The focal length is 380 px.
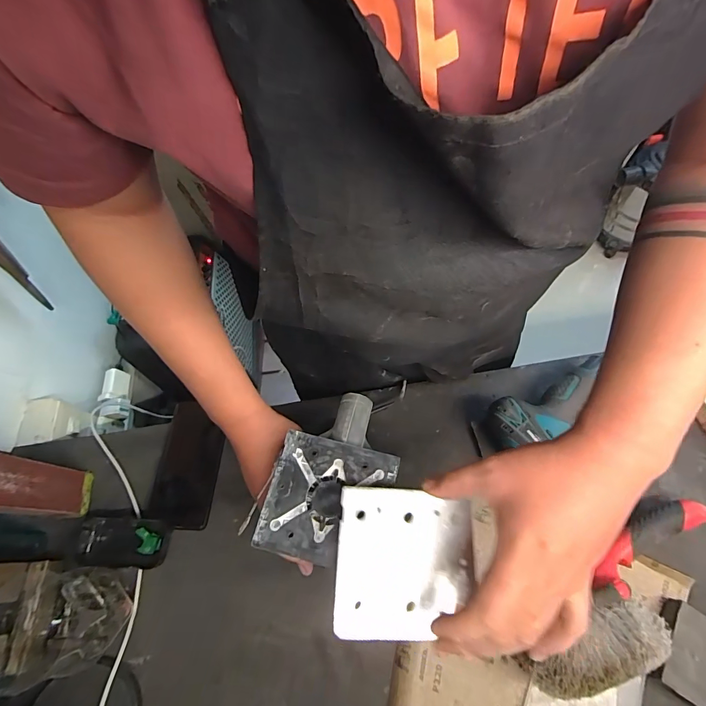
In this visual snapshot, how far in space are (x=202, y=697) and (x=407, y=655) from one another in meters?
0.221

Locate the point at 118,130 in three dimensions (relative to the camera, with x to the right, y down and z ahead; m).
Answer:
(-0.117, -0.111, 0.191)

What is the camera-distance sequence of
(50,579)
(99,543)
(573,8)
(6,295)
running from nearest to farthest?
(573,8) < (50,579) < (99,543) < (6,295)

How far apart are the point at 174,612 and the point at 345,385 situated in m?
0.343

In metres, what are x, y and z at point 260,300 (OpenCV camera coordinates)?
(-0.062, -0.035, 0.258)

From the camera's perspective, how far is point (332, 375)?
21.51 inches

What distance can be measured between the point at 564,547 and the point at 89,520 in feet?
1.692

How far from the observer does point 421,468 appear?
1.654 ft

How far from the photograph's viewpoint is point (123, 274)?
338 millimetres

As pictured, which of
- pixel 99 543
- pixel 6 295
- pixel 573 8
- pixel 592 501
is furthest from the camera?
pixel 6 295

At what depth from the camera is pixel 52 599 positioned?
422 mm

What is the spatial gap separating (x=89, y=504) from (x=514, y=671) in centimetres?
53.6

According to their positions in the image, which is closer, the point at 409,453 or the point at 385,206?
the point at 385,206

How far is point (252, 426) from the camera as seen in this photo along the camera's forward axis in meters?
0.412

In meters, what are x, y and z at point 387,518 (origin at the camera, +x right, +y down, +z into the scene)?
(0.030, 0.141, 0.324)

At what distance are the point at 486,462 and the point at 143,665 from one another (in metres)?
0.435

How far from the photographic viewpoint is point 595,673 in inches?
13.07

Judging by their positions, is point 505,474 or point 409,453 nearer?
point 505,474

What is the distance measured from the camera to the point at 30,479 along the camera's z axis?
16.36 inches

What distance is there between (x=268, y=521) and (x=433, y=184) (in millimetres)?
301

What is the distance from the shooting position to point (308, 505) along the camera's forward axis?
35.4 centimetres

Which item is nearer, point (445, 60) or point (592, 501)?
point (445, 60)

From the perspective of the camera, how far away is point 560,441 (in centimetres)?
28.2
